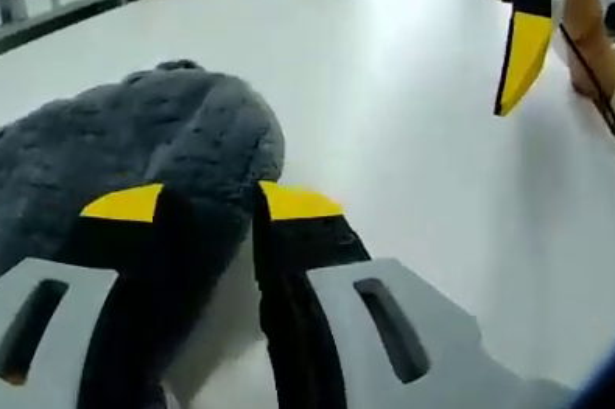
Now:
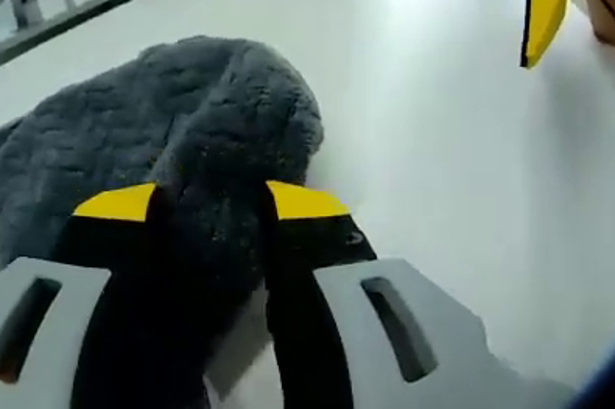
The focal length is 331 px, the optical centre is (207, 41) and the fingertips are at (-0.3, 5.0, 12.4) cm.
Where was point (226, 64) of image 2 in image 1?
[204, 97]
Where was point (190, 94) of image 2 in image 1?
[170, 124]
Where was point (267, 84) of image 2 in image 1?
[238, 118]
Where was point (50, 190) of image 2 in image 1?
[32, 206]
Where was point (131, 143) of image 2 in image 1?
[111, 169]
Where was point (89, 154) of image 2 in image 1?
[71, 175]
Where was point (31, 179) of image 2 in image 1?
[13, 194]
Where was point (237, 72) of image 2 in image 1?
[213, 105]
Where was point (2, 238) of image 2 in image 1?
out of view
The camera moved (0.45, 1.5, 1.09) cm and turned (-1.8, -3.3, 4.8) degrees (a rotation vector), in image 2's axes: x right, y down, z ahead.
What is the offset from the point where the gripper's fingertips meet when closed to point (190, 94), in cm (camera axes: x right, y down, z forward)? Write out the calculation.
Match in image 1: (170, 124)
Lens distortion: too large to triangulate
Estimated depth ≈ 18.1 cm
Right of the camera = (x − centre x) × depth ÷ focal length = (190 − 207) × 18.1 ÷ 331 = -0.9 cm
Down from the camera = (y − centre y) × depth ÷ focal length = (94 − 41) × 18.1 ÷ 331 = 2.9 cm
From the fingertips = (right, down, depth) − fingertips = (-0.9, 2.9, 18.1) − (-0.3, 5.0, 12.4) = (-0.6, -2.1, 5.7) cm
Between the fingers? no
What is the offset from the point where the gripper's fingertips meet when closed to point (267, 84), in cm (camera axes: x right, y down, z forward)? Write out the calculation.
Match in image 1: (238, 118)
Lens distortion: too large to triangulate
Estimated depth ≈ 14.3 cm
Right of the camera = (x − centre x) × depth ÷ focal length = (267 − 207) × 14.3 ÷ 331 = 2.6 cm
Down from the camera = (y − centre y) × depth ÷ focal length = (84 − 41) × 14.3 ÷ 331 = 1.9 cm
From the fingertips = (right, down, depth) − fingertips = (2.6, 1.9, 14.3) − (-0.3, 5.0, 12.4) = (2.9, -3.1, 1.9) cm
Between the fingers? no
